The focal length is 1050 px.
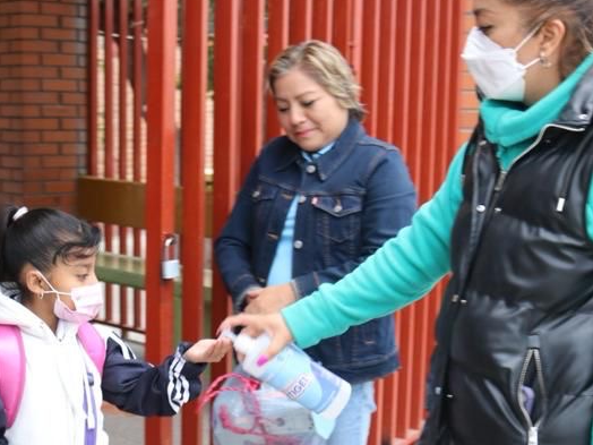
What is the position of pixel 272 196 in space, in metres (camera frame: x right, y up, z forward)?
(-0.07, 0.07, 3.01)

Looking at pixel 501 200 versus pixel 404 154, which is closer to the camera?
pixel 501 200

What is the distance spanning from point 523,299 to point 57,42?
6403 mm

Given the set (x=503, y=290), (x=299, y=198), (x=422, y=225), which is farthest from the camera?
(x=299, y=198)

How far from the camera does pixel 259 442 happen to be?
2.81m

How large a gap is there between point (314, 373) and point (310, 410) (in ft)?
0.32

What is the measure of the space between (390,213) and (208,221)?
12.6 feet

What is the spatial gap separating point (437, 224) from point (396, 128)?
215 cm

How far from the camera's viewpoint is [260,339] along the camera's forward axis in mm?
2474

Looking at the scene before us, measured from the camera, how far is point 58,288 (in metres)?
2.29

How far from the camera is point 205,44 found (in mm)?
3069

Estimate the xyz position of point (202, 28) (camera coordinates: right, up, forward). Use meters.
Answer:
(-0.27, 0.56, 3.06)

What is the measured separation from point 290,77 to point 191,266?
26.0 inches

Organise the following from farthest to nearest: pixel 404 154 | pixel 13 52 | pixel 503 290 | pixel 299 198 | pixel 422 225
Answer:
pixel 13 52
pixel 404 154
pixel 299 198
pixel 422 225
pixel 503 290

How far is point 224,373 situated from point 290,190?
0.83m

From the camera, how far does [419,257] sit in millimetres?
2296

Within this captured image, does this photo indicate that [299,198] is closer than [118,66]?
Yes

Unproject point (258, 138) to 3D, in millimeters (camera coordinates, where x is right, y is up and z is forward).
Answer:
(-120, 264, 3338)

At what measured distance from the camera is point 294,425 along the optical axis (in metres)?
2.76

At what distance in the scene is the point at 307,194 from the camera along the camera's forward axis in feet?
9.69

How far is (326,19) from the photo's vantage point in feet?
12.2

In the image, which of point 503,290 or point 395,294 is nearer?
point 503,290

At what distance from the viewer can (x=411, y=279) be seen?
2325 mm
